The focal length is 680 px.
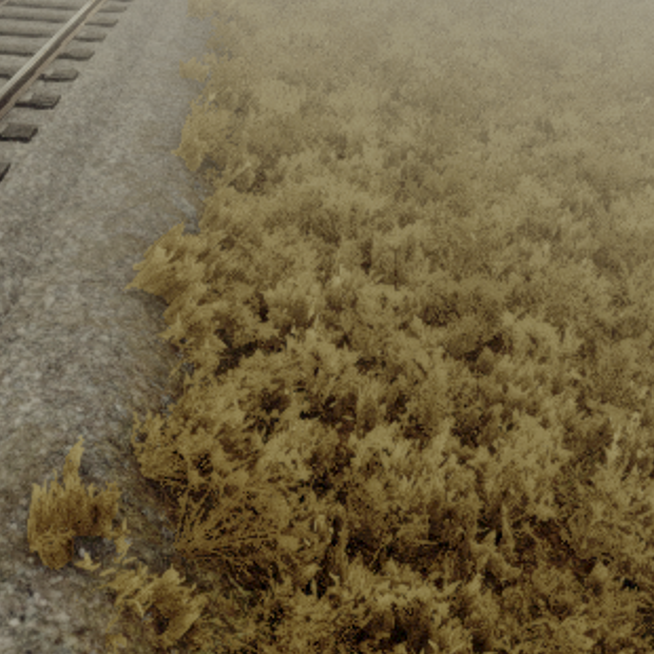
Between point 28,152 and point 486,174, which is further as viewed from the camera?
point 486,174

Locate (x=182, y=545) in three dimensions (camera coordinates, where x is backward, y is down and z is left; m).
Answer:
(-3.56, 1.14, 0.78)

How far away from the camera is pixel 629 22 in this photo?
51.0 ft

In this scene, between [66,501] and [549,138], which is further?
[549,138]

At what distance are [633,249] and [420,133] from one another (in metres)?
2.85

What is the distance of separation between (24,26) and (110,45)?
1633 mm

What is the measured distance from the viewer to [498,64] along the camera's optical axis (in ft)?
36.9

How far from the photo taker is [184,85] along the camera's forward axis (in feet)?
29.2

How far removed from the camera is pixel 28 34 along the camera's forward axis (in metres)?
9.38

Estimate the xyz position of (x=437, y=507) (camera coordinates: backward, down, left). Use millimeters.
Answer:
(-4099, 1045, -623)

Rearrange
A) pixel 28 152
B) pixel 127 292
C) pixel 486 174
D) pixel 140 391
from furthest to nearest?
pixel 486 174 > pixel 28 152 > pixel 127 292 > pixel 140 391

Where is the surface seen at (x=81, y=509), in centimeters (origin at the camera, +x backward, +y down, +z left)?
(-316, 87, 119)

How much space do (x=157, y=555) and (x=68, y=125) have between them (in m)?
5.20

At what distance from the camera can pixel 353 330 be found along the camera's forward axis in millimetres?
5443

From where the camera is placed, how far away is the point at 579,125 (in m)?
9.57

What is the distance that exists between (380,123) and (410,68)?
2.99 metres

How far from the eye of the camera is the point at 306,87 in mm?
9869

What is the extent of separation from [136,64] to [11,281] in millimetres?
5861

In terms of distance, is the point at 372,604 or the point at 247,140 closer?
the point at 372,604

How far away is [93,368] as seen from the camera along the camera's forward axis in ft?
13.6

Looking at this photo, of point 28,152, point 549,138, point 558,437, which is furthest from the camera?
point 549,138

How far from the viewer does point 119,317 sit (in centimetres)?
462

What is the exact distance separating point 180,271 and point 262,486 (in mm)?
2224
